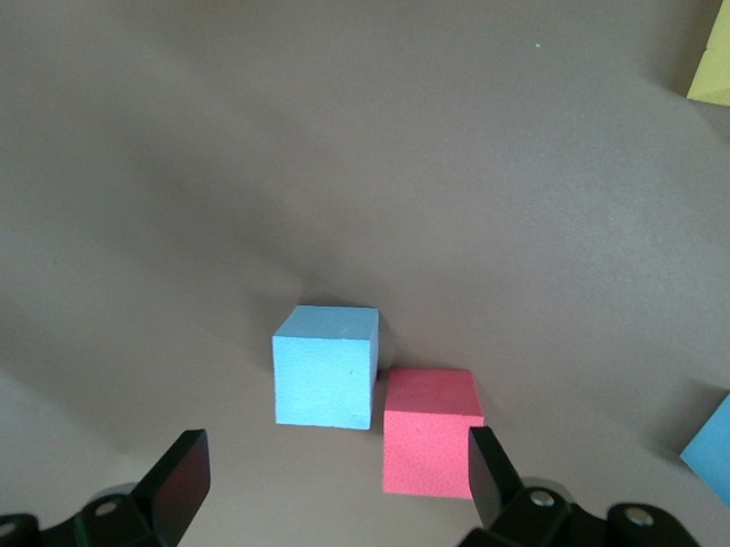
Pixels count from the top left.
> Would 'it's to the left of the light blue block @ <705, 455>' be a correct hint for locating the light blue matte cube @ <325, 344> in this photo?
yes
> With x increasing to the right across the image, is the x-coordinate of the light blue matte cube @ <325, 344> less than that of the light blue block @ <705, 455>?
yes
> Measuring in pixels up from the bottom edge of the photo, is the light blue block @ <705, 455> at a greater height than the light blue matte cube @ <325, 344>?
no
